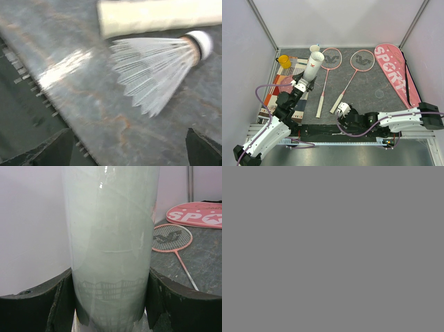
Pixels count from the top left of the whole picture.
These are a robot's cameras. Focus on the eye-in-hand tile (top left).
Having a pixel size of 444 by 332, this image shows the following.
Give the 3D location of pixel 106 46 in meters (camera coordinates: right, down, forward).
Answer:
(-0.004, -0.031, 0.212)

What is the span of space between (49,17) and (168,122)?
0.456ft

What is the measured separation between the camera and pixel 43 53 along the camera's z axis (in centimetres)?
21.3

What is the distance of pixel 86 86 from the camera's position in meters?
0.208

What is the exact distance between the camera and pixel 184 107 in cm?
20.4

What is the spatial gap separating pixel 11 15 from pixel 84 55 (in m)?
0.072

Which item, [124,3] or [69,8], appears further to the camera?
[69,8]

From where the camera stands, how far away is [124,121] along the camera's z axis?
20.4 centimetres

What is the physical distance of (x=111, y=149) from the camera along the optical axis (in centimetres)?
20.1

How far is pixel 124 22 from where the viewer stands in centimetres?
18.9

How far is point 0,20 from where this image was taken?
0.713 feet

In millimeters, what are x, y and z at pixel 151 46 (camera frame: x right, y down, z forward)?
(35, -32, 209)

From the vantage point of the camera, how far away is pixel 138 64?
0.686 feet

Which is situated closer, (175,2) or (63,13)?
(175,2)

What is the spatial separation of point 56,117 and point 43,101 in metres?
0.018

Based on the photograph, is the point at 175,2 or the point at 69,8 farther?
the point at 69,8

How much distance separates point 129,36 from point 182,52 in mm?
48
